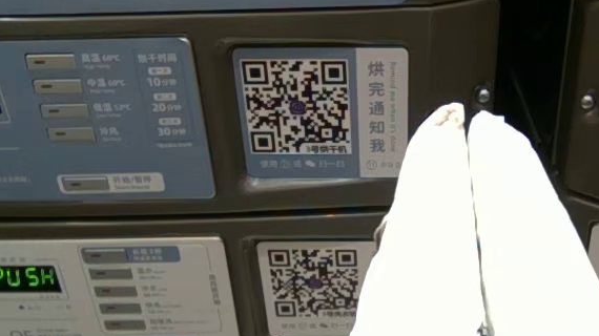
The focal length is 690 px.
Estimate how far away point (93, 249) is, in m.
0.45
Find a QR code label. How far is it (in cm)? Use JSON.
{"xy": [311, 270], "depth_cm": 47.5}
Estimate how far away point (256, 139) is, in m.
0.42
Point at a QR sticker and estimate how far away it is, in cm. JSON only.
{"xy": [297, 89], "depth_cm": 40.6}
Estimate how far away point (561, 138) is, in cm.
45.5
